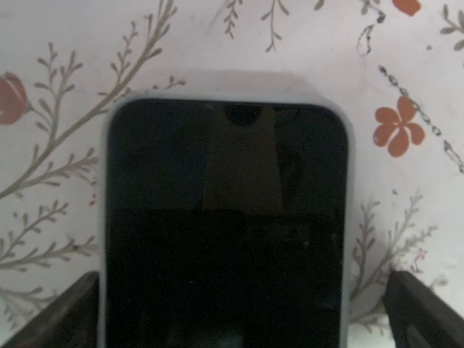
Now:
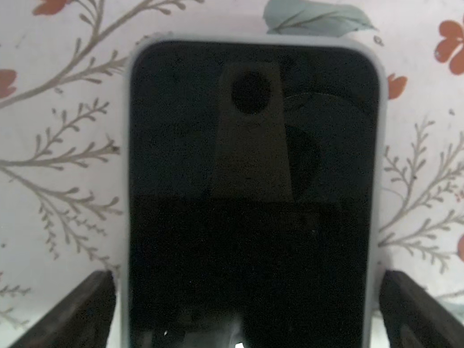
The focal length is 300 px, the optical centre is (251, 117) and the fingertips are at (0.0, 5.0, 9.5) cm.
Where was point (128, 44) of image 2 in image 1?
[84, 146]
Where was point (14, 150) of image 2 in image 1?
out of view
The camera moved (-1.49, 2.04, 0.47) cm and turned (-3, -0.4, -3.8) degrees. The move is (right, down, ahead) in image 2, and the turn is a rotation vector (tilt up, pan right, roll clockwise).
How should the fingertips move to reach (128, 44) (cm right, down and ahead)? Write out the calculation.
Match in image 1: (84, 146)
Lens distortion: small, but non-square pixels can throw off triangulation
Depth ~ 8.7 cm
Right of the camera = (x - centre x) * depth / focal length = (128 - 251) * 8.7 / 300 = -3.6 cm
Down from the camera = (y - centre y) * depth / focal length = (44 - 117) * 8.7 / 300 = -2.1 cm
From the fingertips = (right, down, depth) - fingertips = (-3.6, -2.1, 8.7) - (0.0, 5.0, 9.5) = (-3.6, -7.1, -0.8) cm
Is that point where the fingertips would close? no
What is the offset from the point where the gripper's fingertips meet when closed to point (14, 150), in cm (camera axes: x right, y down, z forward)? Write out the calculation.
Match in image 1: out of view, so can't triangulate
Depth ~ 9.1 cm
Right of the camera = (x - centre x) * depth / focal length = (14 - 251) * 9.1 / 300 = -7.2 cm
Down from the camera = (y - centre y) * depth / focal length = (150 - 117) * 9.1 / 300 = 1.0 cm
From the fingertips = (right, down, depth) - fingertips = (-7.2, 1.0, 9.1) - (0.0, 5.0, 9.5) = (-7.2, -4.0, -0.4) cm
Is that point where the fingertips would close? no
